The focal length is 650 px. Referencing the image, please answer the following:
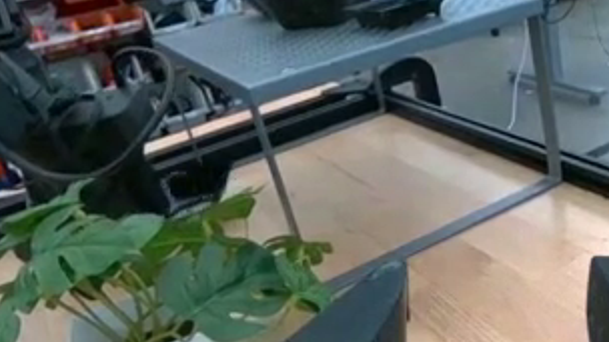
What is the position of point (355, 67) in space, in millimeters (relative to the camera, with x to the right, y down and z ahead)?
(35, -68, 423)

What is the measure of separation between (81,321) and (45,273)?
0.250 feet

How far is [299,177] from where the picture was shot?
2.203 feet

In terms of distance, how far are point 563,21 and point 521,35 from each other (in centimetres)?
64.4

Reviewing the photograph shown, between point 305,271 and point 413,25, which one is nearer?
point 305,271

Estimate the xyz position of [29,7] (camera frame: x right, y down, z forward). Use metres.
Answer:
(-0.814, -0.498, 2.145)

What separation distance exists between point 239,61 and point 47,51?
1.837m

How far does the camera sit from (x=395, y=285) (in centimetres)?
9.3

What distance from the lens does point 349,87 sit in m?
0.841

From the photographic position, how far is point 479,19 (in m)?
0.443

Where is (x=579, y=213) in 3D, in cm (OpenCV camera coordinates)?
(20.7, 3.2, 45.8)

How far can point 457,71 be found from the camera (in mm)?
3409

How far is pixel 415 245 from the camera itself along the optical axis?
48.0 centimetres

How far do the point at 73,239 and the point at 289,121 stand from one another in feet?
1.585

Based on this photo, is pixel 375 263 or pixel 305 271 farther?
pixel 375 263

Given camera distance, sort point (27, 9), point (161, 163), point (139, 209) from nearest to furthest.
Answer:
1. point (139, 209)
2. point (161, 163)
3. point (27, 9)

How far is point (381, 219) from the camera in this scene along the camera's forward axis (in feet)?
1.769

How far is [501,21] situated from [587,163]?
144 millimetres

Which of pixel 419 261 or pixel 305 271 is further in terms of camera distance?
pixel 419 261

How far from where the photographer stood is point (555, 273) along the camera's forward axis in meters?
0.400

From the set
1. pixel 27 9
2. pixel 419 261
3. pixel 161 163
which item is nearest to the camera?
pixel 419 261

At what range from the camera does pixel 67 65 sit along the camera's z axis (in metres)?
2.163

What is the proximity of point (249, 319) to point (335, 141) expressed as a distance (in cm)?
46.9
